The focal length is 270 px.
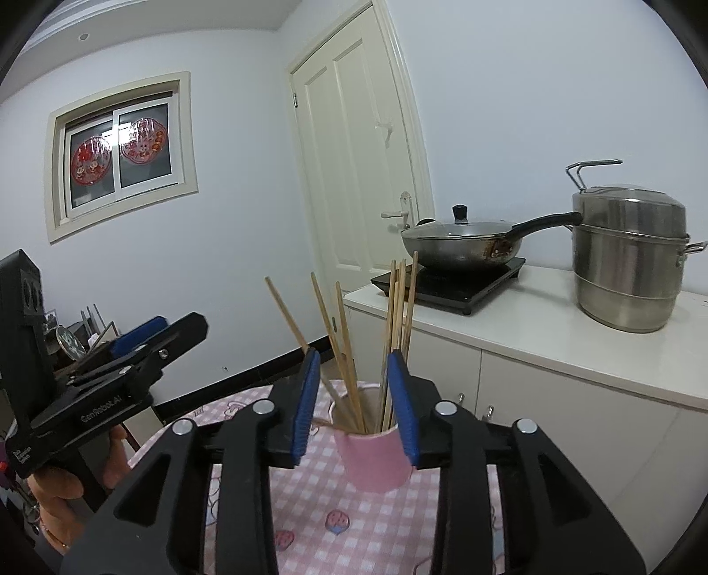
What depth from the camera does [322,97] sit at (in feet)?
4.104

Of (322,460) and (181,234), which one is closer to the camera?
(322,460)

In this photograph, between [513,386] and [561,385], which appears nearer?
[561,385]

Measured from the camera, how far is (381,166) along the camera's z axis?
1.107 m

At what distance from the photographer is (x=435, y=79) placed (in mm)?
740

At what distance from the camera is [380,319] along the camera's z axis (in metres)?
0.607

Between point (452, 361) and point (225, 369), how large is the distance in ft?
5.069

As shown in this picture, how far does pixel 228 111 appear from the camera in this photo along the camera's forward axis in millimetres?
1313

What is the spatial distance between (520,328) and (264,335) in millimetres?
1582

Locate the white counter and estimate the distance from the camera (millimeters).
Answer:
[553, 335], 355 millimeters

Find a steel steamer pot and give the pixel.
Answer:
(628, 257)

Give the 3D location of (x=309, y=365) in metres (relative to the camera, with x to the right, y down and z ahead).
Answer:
(-0.017, 0.030, 0.103)

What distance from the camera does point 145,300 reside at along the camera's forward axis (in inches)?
48.82

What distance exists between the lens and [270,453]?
60 mm

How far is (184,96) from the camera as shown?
44.22 inches

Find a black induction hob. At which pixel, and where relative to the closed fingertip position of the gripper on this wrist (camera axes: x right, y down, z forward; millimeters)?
(451, 282), offset (216, -49, 447)

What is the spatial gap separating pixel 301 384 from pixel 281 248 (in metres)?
1.679

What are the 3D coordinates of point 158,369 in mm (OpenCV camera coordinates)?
(-105, 44, 116)

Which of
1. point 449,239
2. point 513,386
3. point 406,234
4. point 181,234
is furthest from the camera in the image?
point 181,234

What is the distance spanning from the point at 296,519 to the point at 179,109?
6.224 ft
